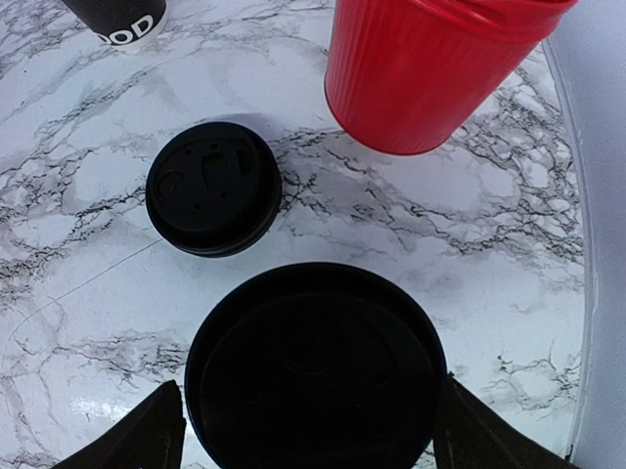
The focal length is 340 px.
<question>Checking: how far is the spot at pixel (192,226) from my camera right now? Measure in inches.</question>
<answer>7 in</answer>
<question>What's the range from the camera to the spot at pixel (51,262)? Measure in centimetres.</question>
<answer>21 cm</answer>
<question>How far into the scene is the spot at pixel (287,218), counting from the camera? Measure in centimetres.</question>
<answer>22 cm</answer>
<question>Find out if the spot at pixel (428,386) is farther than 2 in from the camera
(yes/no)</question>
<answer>yes</answer>
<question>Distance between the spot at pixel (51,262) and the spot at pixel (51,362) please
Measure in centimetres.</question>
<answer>8 cm</answer>
